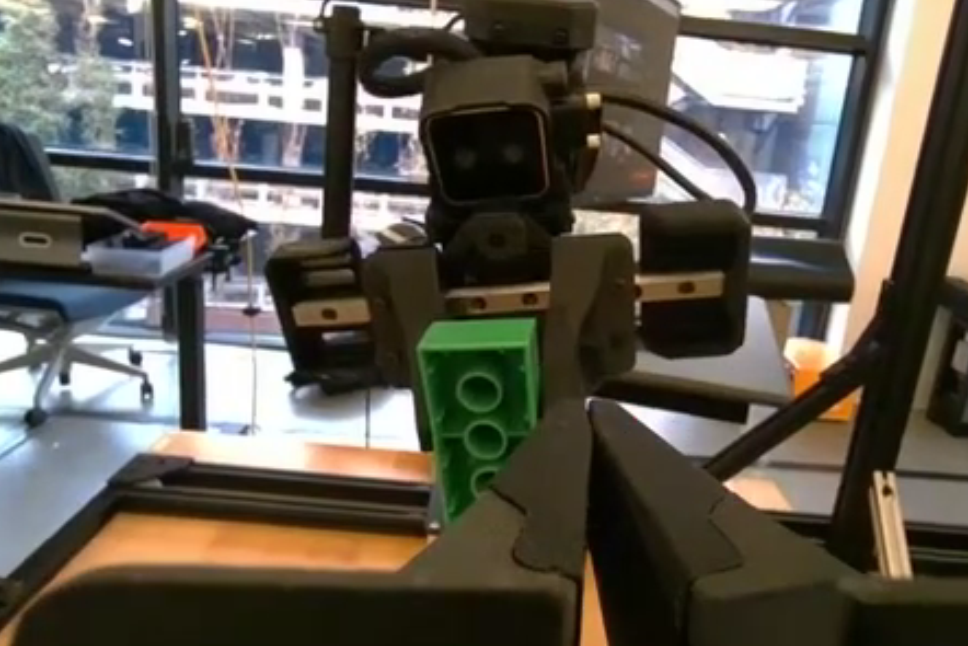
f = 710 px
**What's the straight-line gap from fingertip to the green block?**
5.4 centimeters.

